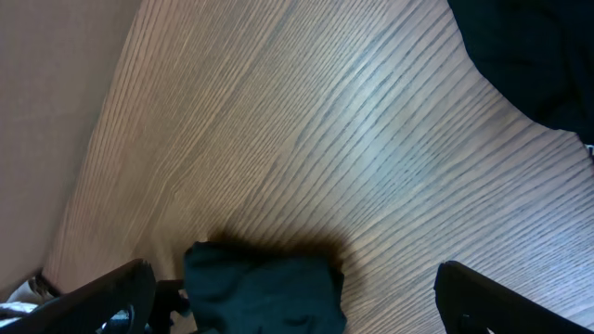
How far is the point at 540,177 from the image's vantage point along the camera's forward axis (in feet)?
0.789

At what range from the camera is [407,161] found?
0.280 metres

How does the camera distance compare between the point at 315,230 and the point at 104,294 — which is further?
the point at 315,230

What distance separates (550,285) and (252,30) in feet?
1.190

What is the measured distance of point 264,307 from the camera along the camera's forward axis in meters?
0.332

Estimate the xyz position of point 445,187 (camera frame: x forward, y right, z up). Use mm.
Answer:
(272, 138, -20)

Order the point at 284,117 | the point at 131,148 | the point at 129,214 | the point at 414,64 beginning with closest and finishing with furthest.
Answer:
the point at 414,64 < the point at 284,117 < the point at 131,148 < the point at 129,214

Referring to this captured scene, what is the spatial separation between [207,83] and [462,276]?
330 mm

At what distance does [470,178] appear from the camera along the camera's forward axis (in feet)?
0.858

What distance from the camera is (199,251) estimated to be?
36.2 centimetres

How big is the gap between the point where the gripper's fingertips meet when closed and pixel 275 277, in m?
0.248

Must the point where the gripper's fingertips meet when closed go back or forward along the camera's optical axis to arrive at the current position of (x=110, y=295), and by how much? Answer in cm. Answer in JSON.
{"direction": "back", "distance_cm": 2.1}

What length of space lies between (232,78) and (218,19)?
6.3cm

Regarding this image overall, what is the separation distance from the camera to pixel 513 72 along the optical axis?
0.225 m

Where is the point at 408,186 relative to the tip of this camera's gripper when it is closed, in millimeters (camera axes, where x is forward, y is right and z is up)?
(190, 109, 16)

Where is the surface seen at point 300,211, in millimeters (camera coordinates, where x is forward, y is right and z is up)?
(342, 7, -51)

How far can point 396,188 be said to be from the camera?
291mm

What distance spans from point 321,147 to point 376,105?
69mm

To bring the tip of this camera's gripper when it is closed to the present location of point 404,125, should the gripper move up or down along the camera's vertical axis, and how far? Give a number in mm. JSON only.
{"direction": "up", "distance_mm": 71}

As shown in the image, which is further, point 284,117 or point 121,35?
point 121,35

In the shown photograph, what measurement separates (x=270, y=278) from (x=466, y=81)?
0.878 ft

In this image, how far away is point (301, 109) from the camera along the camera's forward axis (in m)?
0.310

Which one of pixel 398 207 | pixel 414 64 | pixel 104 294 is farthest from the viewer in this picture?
pixel 398 207

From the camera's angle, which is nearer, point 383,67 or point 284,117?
point 383,67

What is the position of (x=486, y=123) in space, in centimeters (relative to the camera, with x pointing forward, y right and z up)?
(24.6, 15.8, 3.5)

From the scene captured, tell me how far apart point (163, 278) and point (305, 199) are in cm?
30.2

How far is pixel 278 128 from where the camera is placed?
1.071ft
